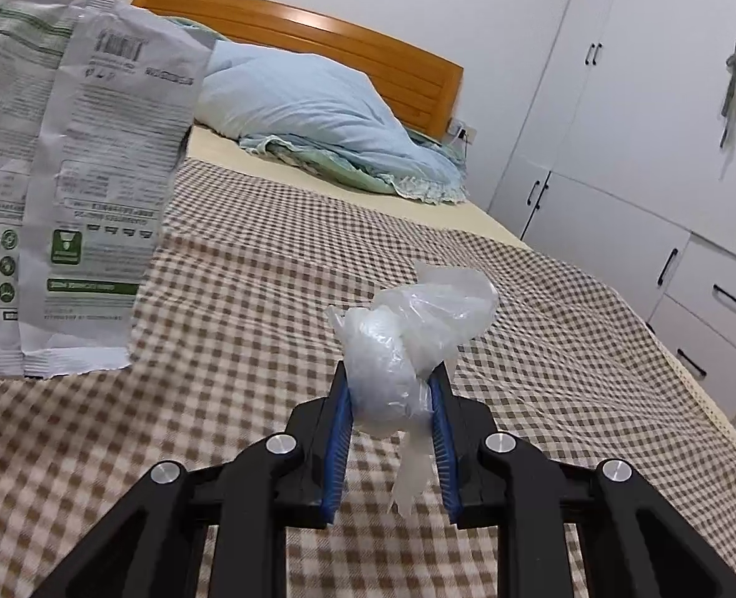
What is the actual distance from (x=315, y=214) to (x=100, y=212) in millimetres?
457

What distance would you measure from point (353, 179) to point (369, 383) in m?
0.82

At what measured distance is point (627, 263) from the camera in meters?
1.06

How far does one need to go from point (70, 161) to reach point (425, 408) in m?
0.16

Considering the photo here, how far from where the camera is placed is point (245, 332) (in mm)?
264

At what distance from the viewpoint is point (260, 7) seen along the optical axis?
1.39 metres

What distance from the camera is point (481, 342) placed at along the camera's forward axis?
35.6cm

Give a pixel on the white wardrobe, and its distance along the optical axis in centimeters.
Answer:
[701, 109], 75.1 centimeters

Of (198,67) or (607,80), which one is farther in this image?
(607,80)

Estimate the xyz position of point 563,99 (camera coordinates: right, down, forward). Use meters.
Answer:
(0.941, -0.960, 1.512)

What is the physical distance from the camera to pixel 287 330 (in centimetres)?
28.9

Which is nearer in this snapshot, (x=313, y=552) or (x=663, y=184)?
(x=313, y=552)

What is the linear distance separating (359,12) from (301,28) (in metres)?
0.31

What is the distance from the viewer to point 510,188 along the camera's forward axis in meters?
1.86

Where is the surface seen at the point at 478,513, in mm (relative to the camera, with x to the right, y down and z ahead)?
(22, 44, 68)

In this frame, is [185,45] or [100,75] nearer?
[100,75]

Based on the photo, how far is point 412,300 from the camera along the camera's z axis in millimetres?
122

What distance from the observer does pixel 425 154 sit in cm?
105.2
